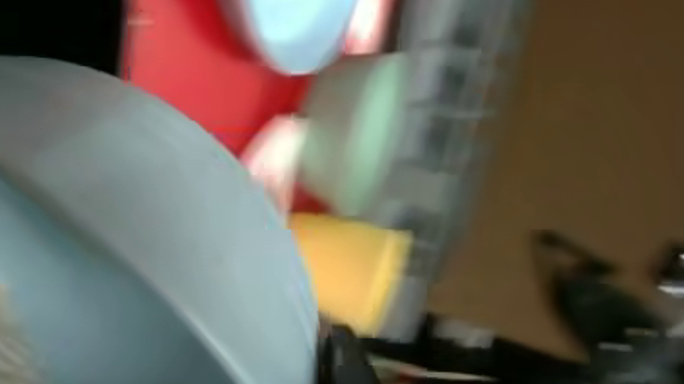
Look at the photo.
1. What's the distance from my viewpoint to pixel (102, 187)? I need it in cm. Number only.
6
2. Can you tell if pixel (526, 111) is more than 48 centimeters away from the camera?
Yes.
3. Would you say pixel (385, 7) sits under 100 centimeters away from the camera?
Yes.
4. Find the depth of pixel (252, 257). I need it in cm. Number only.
8
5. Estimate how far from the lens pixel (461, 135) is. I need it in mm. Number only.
463
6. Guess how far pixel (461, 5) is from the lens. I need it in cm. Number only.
45
